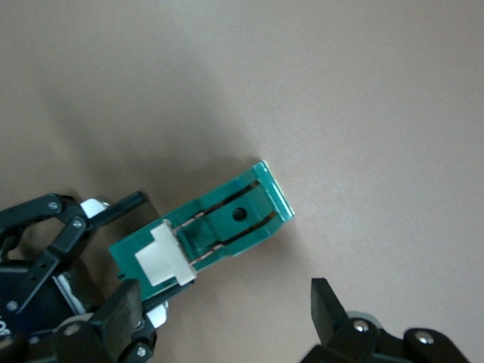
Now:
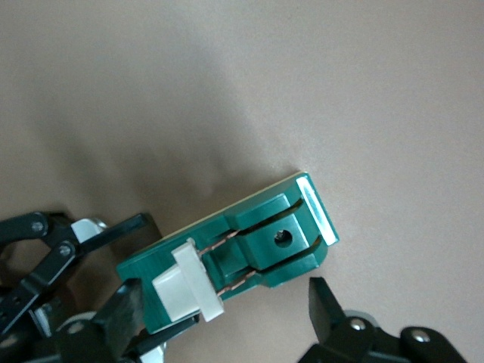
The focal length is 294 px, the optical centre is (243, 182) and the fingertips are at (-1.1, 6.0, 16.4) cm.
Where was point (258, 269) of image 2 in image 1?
[222, 242]
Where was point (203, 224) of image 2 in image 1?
[180, 207]
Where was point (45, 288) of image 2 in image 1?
[64, 256]
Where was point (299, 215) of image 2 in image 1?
[252, 195]
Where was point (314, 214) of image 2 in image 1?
[271, 194]
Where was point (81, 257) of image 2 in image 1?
[91, 230]
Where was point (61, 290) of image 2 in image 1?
[76, 262]
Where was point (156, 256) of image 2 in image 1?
[141, 236]
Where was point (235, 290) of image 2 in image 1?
[205, 260]
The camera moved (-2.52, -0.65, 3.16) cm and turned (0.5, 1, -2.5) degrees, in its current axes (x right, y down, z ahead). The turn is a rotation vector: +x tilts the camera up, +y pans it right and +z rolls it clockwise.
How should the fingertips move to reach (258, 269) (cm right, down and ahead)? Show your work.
Same point in image 1: (222, 242)
Lens distortion: small
Corrected for the turn = (222, 242) rotated by (-0.5, -1, 2.5) degrees = (214, 244)
Parallax in x = 214 - 258 = -44 px
Pixels from centre = 214 - 243 = -29 px
Depth = (focal length * move right - pixels from centre * move ahead) / parallax = (294 * (-2.52) - (-29) * 3.16) / (-44) = (-740.88 - (-91.64)) / (-44) = -649.24 / (-44) = 14.8 cm
Right of the camera = (x - centre x) * depth / focal length = (258 - 243) * 14.8 / 294 = 0.8 cm
Down from the camera = (y - centre y) * depth / focal length = (269 - 182) * 14.8 / 294 = 4.4 cm
From the fingertips = (right, down, depth) - fingertips = (0.8, 4.4, 14.8) - (-1.1, 6.0, 16.4) = (1.9, -1.6, -1.6) cm
Between the fingers? maybe
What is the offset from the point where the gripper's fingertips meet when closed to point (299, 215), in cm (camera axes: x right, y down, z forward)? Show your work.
Same point in image 1: (252, 195)
Lens distortion: small
Corrected for the turn = (252, 195) rotated by (-0.5, -1, 2.5) degrees = (246, 198)
Parallax in x = 246 - 299 = -53 px
Pixels from centre = 246 - 243 = 3 px
Depth = (focal length * move right - pixels from centre * move ahead) / parallax = (294 * (-2.52) - 3 * 3.16) / (-53) = (-740.88 - 9.48) / (-53) = -750.36 / (-53) = 14.2 cm
Right of the camera = (x - centre x) * depth / focal length = (299 - 243) * 14.2 / 294 = 2.7 cm
Down from the camera = (y - centre y) * depth / focal length = (215 - 182) * 14.2 / 294 = 1.6 cm
From the fingertips = (right, down, depth) - fingertips = (2.7, 1.6, 14.2) - (-1.1, 6.0, 16.4) = (3.8, -4.4, -2.2) cm
Between the fingers? no
